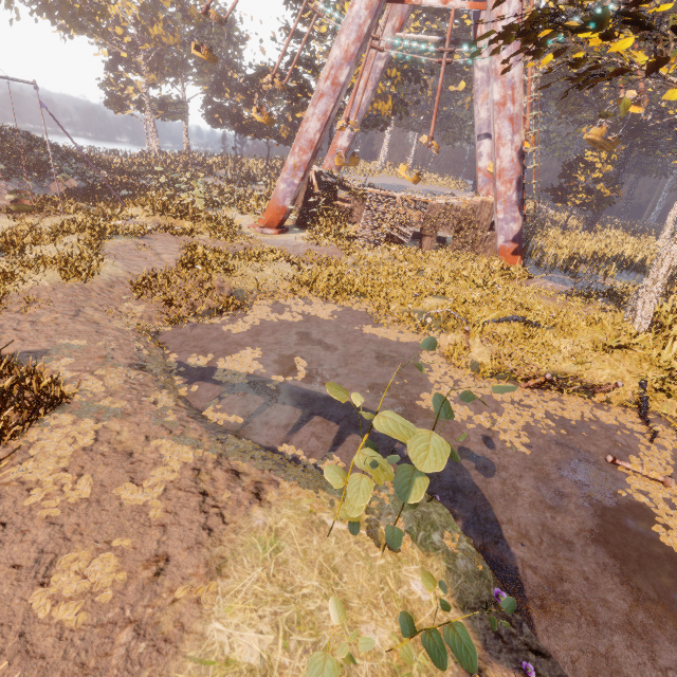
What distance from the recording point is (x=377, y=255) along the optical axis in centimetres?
2000

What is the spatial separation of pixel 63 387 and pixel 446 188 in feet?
209

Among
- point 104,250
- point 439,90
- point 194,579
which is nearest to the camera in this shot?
point 194,579

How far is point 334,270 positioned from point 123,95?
174 feet

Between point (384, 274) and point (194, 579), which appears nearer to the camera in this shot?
point (194, 579)

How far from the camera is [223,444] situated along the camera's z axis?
19.3 feet

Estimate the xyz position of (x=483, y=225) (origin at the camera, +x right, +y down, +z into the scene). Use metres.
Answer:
(9.18, -7.11, 21.36)

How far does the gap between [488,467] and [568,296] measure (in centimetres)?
1290

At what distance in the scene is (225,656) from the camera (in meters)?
3.34

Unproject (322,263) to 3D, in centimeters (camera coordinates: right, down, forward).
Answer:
(-85, -388, 1759)

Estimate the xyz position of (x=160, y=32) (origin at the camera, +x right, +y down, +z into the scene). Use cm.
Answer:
(-2085, -3582, 3959)

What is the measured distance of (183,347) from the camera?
29.7 ft

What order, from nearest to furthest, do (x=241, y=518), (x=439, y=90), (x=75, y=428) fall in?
1. (x=241, y=518)
2. (x=75, y=428)
3. (x=439, y=90)

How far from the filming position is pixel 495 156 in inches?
704

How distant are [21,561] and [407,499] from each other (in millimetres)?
4352

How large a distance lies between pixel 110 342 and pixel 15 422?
10.2 feet

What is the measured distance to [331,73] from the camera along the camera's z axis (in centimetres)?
1808

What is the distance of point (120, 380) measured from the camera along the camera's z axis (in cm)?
680

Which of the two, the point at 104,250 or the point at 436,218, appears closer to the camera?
the point at 104,250

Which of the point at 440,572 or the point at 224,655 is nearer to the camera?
the point at 224,655

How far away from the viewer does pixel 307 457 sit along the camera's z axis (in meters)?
6.31

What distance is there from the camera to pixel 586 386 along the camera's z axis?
931 cm

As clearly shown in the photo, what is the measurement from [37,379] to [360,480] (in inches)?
239
